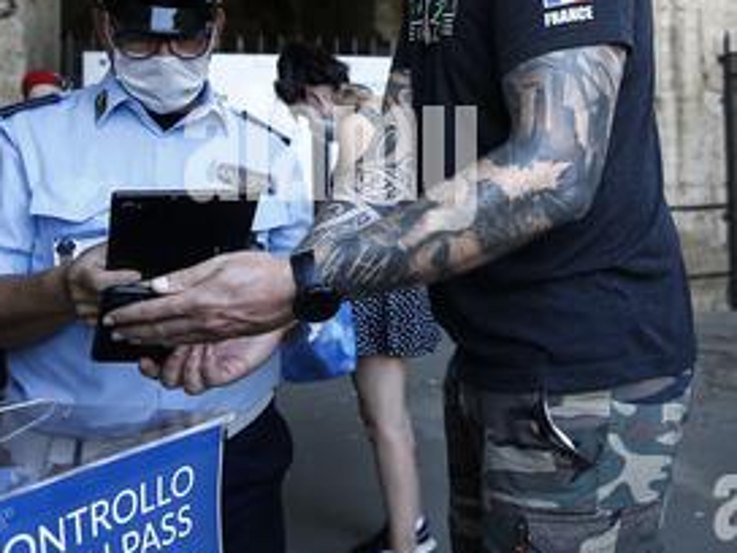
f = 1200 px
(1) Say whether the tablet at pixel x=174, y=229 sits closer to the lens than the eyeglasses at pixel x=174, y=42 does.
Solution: Yes
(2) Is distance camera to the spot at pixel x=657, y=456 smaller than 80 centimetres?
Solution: No
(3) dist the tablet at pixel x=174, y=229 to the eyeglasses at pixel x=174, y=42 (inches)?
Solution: That's roughly 15.9 inches.
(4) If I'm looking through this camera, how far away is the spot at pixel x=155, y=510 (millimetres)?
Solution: It's about 1377 millimetres away.
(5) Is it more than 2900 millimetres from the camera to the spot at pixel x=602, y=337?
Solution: No
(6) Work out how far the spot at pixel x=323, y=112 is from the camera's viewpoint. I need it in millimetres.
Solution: Its depth is about 3280 millimetres.
